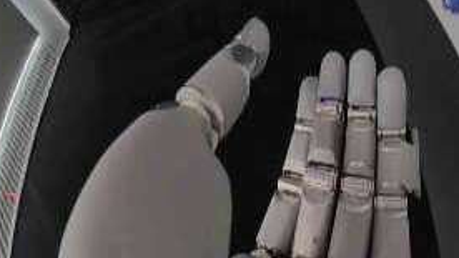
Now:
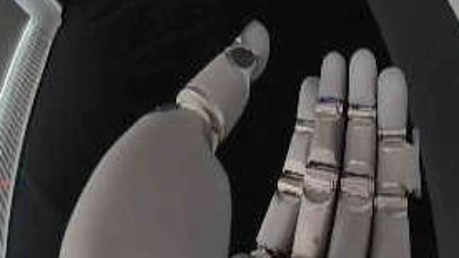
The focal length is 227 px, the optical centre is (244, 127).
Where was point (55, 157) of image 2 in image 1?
[62, 169]
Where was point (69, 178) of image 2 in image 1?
[75, 190]
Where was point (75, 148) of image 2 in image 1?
[82, 161]
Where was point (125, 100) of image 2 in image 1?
[132, 115]
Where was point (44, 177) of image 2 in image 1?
[50, 188]
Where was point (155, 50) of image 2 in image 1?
[161, 67]
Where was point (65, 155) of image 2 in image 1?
[72, 168]
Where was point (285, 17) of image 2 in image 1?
[285, 34]
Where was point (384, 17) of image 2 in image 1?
[377, 28]
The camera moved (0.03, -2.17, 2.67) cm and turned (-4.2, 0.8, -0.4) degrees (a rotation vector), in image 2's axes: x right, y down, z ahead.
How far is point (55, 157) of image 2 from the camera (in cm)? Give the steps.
Same point in image 1: (62, 169)
Lens distortion: too large to triangulate
Depth by eye ≈ 85.1 cm
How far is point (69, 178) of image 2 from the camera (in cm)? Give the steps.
Same point in image 1: (75, 190)
Lens distortion: too large to triangulate
Depth by eye ≈ 79.5 cm
